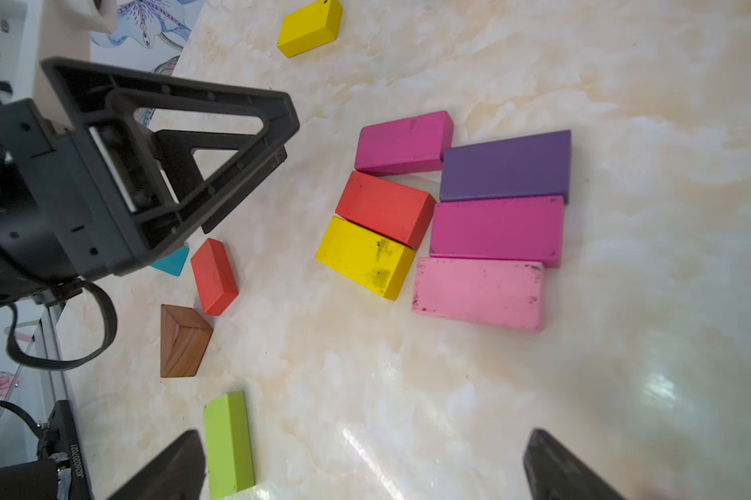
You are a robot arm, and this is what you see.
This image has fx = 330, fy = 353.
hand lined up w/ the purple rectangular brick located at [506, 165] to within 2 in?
no

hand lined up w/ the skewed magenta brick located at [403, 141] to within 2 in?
no

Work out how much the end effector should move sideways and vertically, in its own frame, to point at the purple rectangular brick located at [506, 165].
7 cm to the right, 6 cm up

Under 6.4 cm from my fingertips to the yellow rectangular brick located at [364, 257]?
no

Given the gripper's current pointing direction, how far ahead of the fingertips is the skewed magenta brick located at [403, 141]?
15 cm

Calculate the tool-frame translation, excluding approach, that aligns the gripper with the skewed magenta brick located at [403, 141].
2 cm to the right, 6 cm up

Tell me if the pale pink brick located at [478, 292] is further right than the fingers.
yes

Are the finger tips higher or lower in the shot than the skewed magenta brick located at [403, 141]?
lower

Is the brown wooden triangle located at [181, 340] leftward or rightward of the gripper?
left

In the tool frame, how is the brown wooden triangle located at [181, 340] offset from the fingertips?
15 cm to the left, 8 cm down, 15 cm forward

